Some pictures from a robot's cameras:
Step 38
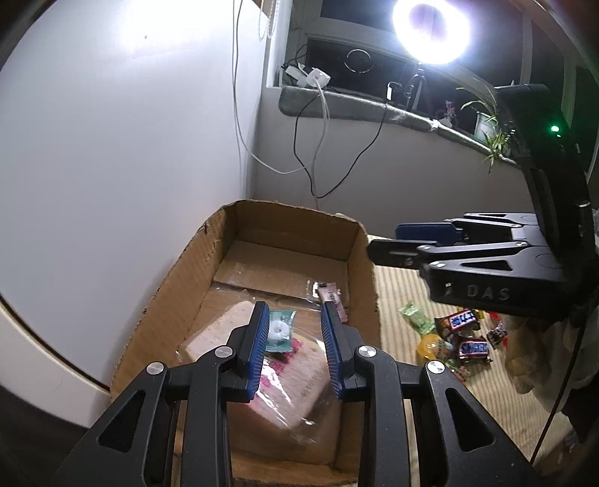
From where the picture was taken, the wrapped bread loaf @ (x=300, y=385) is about 13.7 centimeters away.
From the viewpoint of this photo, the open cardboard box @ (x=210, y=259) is 23.8 centimeters away.
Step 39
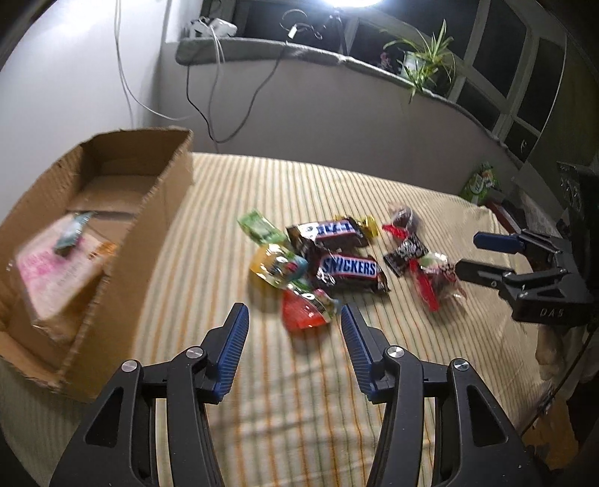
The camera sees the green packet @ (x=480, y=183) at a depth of 71.8 centimeters.
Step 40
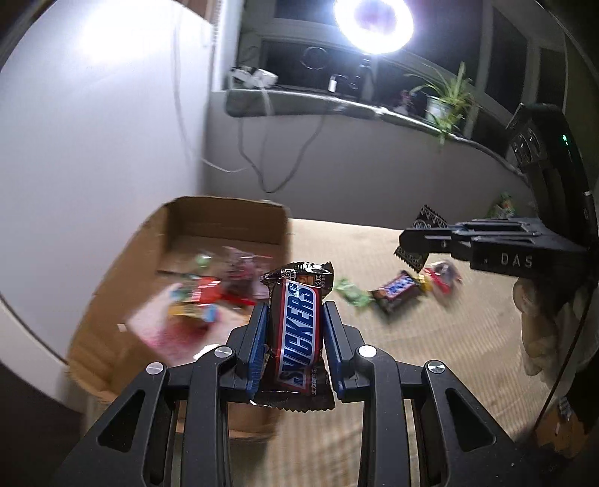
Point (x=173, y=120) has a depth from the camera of 33.1 centimeters.
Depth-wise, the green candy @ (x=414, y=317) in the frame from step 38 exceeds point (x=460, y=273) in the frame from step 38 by 15.8 centimeters.
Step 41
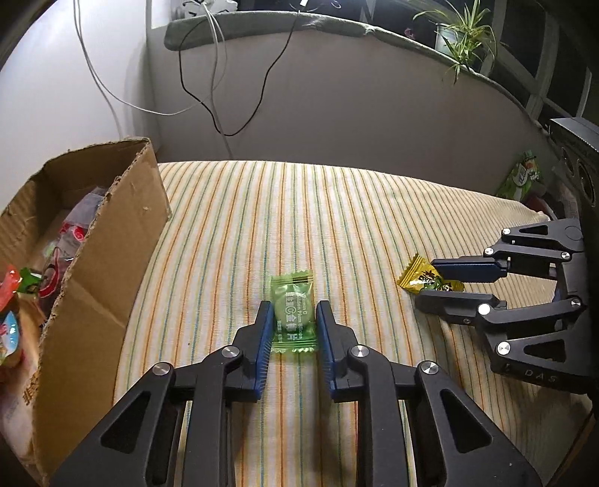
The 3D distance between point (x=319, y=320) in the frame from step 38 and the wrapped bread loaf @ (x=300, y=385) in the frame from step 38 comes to 9.1 centimeters.
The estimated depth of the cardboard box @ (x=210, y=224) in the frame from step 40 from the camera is 30.5 centimeters.
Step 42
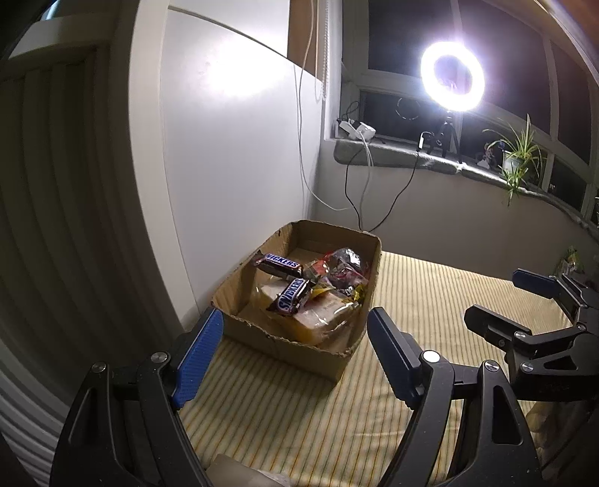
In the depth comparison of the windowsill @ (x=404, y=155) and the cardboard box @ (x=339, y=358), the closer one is the cardboard box.
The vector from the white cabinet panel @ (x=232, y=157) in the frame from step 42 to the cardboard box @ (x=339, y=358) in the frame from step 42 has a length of 27.2 centimeters.
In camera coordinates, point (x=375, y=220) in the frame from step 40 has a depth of 76.8 centimeters.
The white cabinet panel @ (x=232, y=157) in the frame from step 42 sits 28.7 centimeters from the camera.
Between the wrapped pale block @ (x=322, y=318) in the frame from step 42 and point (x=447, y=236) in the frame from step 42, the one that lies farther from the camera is point (x=447, y=236) in the frame from step 42.
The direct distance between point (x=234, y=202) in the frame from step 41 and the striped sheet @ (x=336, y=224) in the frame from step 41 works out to 8.0 centimeters.
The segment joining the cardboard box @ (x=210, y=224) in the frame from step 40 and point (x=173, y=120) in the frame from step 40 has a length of 22.8 centimeters.
